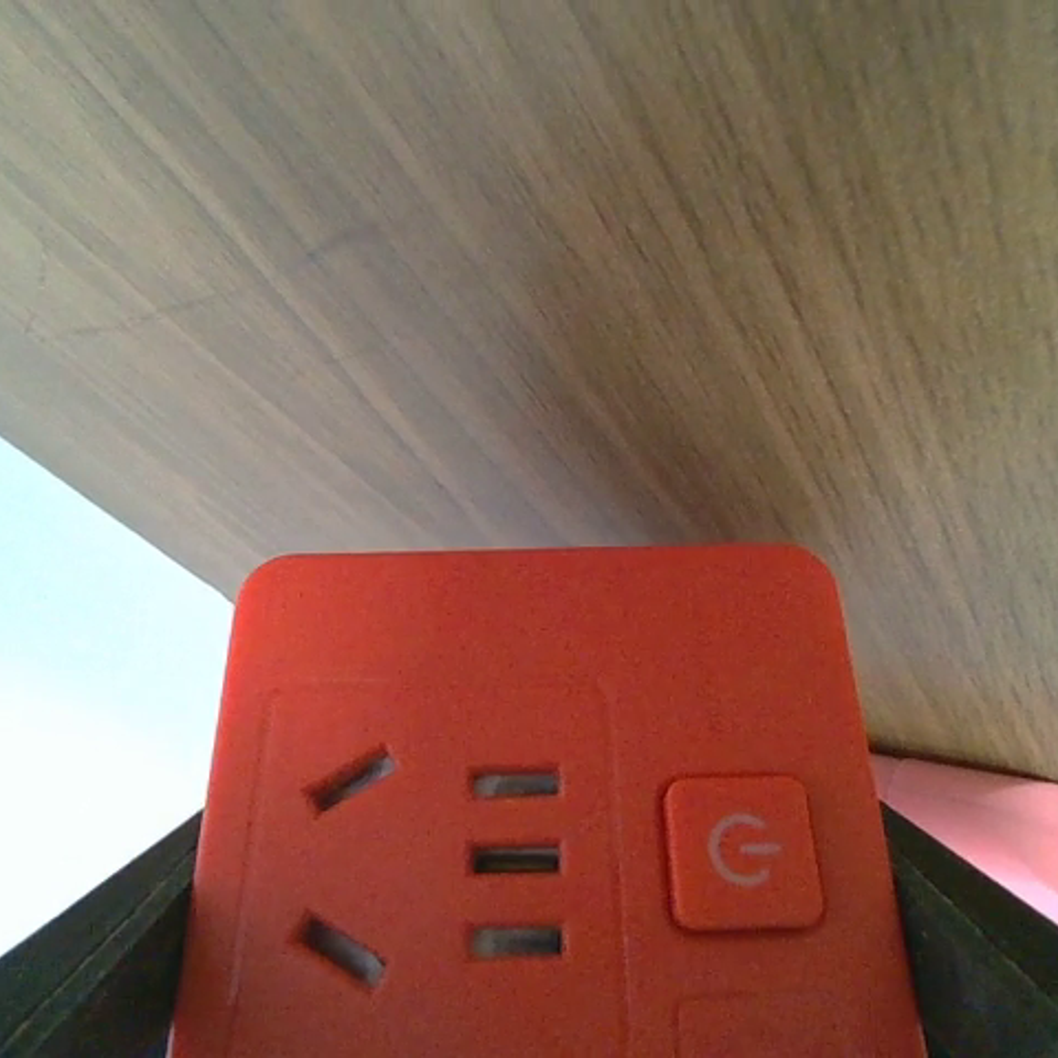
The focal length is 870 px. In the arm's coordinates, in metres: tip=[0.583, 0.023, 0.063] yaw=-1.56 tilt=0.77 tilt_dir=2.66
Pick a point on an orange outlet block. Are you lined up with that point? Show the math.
Orange outlet block: pixel (534, 816)
Where the gripper would land if it went straight down: (680, 539)
Error right in the image: about -0.001 m
Error up in the image: about 0.028 m (measured in the arm's xy plane; from this camera angle, the point appears below the landing spot)
Image right, in the arm's axes = (cos(yaw), sin(yaw)) = (cos(-1.56), sin(-1.56)) = (0.011, -1.000)
Image up, in the arm's axes = (-sin(yaw), cos(yaw)) = (1.000, 0.011)
Move = error right * image right + error up * image up = -0.001 * (0.011, -1.000) + 0.028 * (1.000, 0.011) = (0.028, 0.001) m
Goal = tip + move = (0.583, 0.023) + (0.028, 0.001) = (0.611, 0.024) m
Length of the move = sqrt(0.028^2 + 0.001^2) = 0.028 m
Lined up (within 0.02 m)? 0.028 >= 0.02, so no
